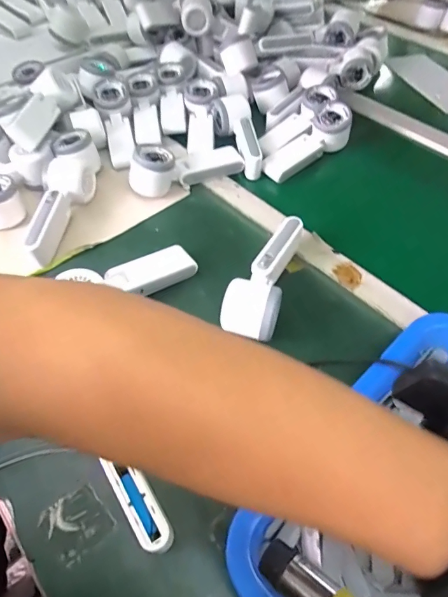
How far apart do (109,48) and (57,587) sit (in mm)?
915

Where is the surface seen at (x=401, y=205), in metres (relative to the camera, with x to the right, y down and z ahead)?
(0.288, -0.151, 0.658)

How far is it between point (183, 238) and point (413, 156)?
1.298 ft

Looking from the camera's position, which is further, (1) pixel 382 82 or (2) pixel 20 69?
(1) pixel 382 82

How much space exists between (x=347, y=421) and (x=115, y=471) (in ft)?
0.745

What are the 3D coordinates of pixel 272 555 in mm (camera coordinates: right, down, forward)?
(29, 155, 245)

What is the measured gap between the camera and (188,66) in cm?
78.0

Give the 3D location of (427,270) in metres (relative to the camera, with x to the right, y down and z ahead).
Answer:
(0.331, -0.045, 0.660)

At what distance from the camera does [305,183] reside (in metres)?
0.650

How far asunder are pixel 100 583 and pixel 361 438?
0.887ft

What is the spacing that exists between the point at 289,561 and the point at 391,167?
0.605m

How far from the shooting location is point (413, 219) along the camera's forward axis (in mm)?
657

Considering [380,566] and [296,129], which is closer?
[380,566]

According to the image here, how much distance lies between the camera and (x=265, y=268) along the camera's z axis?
447 mm

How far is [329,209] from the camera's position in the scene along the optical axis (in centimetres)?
66.0

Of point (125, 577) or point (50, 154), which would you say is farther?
point (50, 154)

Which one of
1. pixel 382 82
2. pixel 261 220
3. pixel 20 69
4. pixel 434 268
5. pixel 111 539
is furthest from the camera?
pixel 382 82

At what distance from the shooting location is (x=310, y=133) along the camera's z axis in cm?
64.8

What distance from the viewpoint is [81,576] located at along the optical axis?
1.039 feet

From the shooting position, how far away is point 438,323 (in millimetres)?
408

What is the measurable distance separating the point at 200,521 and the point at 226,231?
0.349 metres

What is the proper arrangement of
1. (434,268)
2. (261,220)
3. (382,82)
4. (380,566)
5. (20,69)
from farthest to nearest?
(382,82), (20,69), (434,268), (261,220), (380,566)

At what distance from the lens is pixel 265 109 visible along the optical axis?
69.4 centimetres
